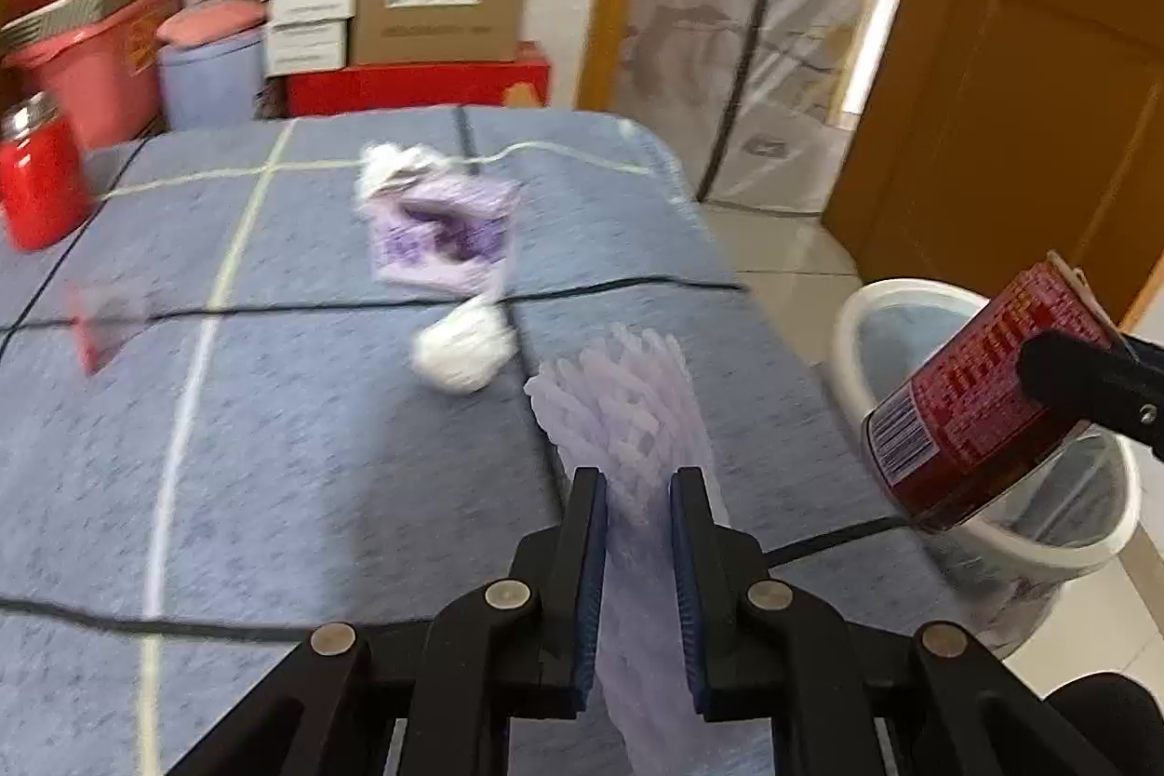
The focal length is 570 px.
- true width of the white tissue at pixel <460, 353>: 1.6 inches.
- sensor-to-white tissue at pixel <460, 353> distance: 8.6 inches.
